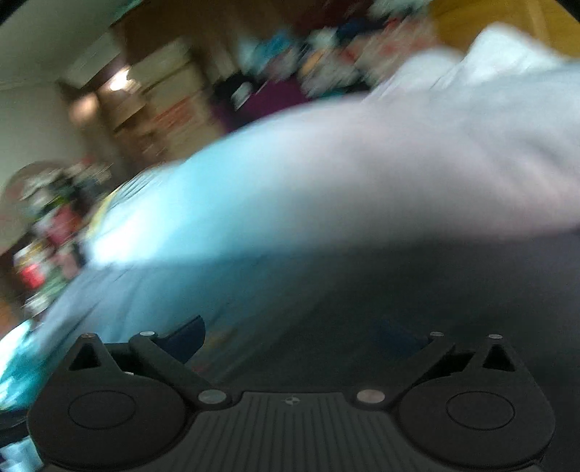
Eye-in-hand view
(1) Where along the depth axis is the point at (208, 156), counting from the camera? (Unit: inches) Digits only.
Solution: 17.7
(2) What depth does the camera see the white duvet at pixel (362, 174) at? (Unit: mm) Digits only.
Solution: 316
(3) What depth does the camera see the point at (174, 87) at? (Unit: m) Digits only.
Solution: 1.504
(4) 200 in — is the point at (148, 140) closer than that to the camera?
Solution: Yep
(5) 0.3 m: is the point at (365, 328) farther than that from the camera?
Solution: Nope
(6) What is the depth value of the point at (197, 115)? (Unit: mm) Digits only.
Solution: 1582
